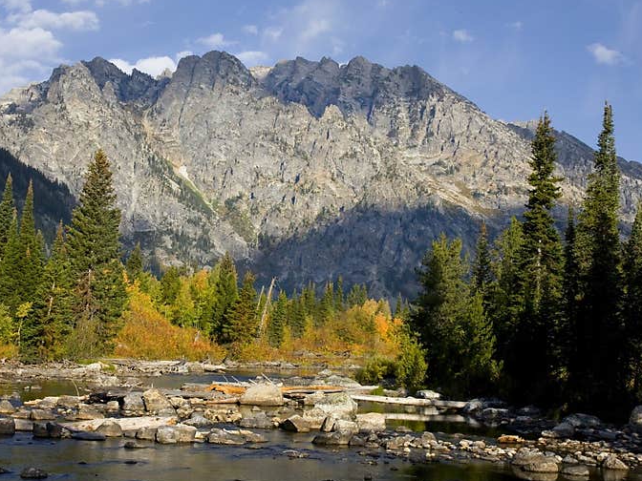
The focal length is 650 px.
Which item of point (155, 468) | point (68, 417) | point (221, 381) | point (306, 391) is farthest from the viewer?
point (221, 381)

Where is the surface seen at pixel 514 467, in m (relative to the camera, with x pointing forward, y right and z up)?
(23.77, 7.01, -8.24)

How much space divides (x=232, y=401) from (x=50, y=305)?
102 ft

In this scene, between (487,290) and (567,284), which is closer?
(567,284)

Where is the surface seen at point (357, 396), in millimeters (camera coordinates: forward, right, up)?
(49039, 2759, -11782)

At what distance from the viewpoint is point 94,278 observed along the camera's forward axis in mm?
69031

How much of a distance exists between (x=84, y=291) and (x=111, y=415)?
3897 centimetres

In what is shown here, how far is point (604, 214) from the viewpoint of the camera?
5143 cm

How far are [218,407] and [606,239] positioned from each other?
88.8 ft

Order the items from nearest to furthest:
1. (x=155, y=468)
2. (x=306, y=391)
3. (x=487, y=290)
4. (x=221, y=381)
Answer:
(x=155, y=468) < (x=306, y=391) < (x=221, y=381) < (x=487, y=290)

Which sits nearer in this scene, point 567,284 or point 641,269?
point 641,269

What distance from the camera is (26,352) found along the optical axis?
61.6m

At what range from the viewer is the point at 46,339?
6301cm

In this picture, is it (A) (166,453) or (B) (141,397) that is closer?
(A) (166,453)

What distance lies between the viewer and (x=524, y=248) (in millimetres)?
57211

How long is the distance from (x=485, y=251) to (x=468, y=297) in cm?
2125

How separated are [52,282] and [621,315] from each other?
5180cm

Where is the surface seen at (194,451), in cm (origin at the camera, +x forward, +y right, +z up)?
(2401, -473, -791)

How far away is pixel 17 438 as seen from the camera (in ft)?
79.9

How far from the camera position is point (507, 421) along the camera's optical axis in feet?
127

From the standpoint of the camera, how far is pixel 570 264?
4940 cm

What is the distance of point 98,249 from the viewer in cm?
6895

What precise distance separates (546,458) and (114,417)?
1961cm
